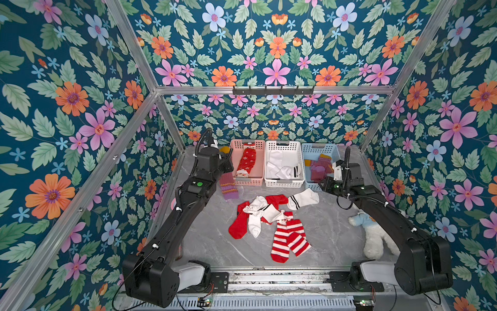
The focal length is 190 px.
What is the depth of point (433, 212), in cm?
77.3
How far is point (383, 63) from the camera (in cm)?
86.8
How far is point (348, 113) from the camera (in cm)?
107.7
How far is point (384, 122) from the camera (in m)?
1.068
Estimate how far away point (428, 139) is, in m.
0.786
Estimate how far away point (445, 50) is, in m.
0.710
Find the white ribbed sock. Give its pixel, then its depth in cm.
(259, 209), 92.1 cm
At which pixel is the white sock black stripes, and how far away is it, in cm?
(297, 169), 107.7 cm
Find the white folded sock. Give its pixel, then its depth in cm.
(308, 197), 99.1 cm
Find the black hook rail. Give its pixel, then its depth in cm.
(280, 91), 93.2 cm
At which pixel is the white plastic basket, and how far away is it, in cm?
(283, 168), 110.3 cm
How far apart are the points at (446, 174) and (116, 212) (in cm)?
126.8
